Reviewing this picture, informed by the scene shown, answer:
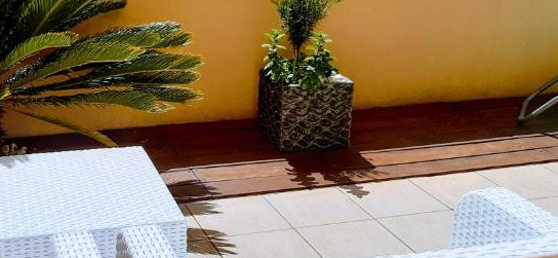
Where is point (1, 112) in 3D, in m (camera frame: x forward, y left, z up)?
(4.34, 1.52, 0.09)

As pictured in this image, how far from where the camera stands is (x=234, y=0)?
5.41 meters

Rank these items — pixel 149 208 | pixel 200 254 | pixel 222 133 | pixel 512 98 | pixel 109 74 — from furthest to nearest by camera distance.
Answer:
pixel 512 98, pixel 222 133, pixel 109 74, pixel 200 254, pixel 149 208

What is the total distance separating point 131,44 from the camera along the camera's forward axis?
179 inches

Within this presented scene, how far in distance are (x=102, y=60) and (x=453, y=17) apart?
2918 millimetres

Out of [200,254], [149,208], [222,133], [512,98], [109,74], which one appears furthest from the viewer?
[512,98]

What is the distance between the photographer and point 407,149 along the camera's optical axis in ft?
17.3

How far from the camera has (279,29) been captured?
556cm

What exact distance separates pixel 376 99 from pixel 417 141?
70 centimetres

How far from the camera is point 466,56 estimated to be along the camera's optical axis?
20.4 ft

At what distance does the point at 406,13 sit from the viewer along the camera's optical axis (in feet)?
19.4

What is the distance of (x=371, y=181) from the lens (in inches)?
187

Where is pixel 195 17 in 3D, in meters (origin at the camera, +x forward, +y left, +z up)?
(5.34, 0.55, 0.73)

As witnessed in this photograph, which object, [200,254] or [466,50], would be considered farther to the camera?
[466,50]

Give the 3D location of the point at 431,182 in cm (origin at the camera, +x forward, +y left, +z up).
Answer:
(480, -86, -30)

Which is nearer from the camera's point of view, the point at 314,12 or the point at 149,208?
the point at 149,208

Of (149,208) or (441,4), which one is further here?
(441,4)

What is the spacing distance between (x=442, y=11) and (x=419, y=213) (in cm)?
212

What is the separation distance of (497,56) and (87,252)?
455cm

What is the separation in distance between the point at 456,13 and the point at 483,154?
1.29 meters

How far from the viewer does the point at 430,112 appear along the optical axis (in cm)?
602

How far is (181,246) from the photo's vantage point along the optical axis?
2.91m

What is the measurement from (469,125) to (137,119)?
2267 millimetres
